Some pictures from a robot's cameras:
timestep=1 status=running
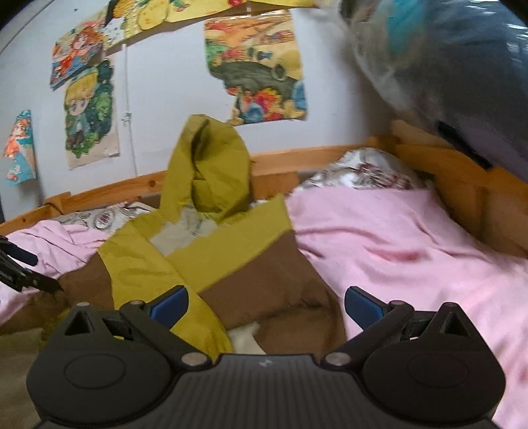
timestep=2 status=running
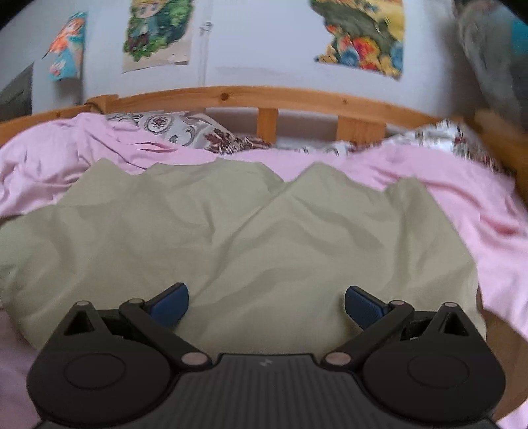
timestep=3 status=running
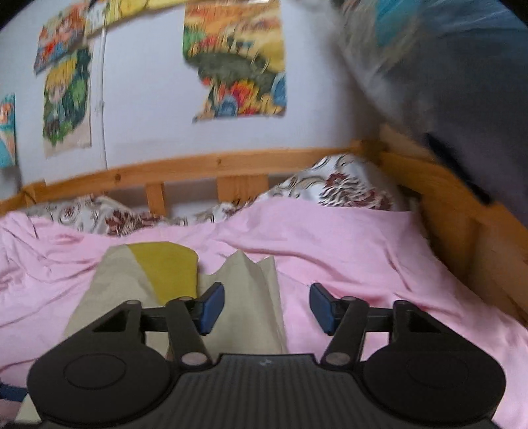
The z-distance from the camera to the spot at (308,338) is 8.5in.
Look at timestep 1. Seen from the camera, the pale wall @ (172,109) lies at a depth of 24.5in.
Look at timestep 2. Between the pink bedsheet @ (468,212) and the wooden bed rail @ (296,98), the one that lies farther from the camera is the wooden bed rail.
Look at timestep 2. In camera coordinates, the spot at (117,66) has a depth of 22.7in.
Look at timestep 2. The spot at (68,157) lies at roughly 12.2in from the camera.
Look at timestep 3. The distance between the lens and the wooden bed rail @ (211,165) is 21.1in.
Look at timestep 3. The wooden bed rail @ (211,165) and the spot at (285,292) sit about 14.7in from each other.
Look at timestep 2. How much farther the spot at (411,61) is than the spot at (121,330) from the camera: 14.7in.
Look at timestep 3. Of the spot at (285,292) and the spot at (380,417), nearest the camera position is the spot at (380,417).
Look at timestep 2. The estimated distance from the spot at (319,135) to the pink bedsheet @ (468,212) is 16.0in.
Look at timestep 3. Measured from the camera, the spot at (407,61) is 6.9in away.
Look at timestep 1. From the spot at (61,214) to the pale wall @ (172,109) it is 20.7in.
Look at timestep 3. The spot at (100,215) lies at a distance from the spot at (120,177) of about 4.4in.
